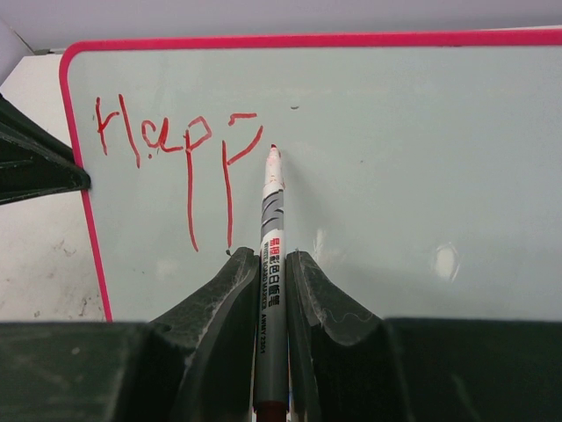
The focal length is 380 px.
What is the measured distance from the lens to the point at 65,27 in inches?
27.68

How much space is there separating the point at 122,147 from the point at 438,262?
19.7cm

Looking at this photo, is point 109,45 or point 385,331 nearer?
point 385,331

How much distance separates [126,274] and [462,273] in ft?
0.71

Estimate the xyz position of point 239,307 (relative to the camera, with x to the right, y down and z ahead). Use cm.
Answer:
(-1.0, 2.2, 8.8)

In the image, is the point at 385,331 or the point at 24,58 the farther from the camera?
the point at 24,58

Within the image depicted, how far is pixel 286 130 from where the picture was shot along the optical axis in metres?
0.20

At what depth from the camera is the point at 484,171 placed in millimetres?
177

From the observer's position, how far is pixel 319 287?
0.10 m

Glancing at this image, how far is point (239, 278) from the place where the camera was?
0.11 m

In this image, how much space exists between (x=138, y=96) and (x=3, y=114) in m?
0.10

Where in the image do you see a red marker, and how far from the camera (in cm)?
[272, 220], 15.3 cm

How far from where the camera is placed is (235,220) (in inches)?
9.03

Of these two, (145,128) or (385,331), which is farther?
(145,128)

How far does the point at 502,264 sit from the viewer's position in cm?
18.5

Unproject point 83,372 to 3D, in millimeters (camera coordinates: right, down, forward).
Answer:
(-15, 13, 30)

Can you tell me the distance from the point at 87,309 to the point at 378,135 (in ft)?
1.23

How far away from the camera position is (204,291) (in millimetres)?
97
